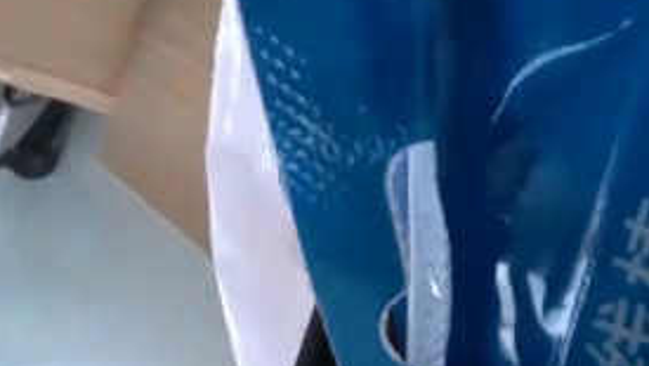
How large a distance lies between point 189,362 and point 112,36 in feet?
3.835

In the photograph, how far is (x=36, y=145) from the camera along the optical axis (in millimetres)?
2335

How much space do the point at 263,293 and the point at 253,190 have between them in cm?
5.2

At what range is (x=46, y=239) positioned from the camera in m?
2.318

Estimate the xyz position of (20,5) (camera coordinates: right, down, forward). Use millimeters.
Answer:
(-258, -149, 696)

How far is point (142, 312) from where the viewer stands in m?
1.938

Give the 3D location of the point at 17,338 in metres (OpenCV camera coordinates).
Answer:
(-0.906, 0.466, 2.304)

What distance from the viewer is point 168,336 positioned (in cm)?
185.0

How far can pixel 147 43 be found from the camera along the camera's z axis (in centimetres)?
72.0

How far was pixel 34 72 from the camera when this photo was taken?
729mm

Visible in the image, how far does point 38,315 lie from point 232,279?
2059 mm

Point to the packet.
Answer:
[565, 206]

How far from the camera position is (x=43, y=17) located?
712 mm

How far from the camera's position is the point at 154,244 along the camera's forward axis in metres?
1.960
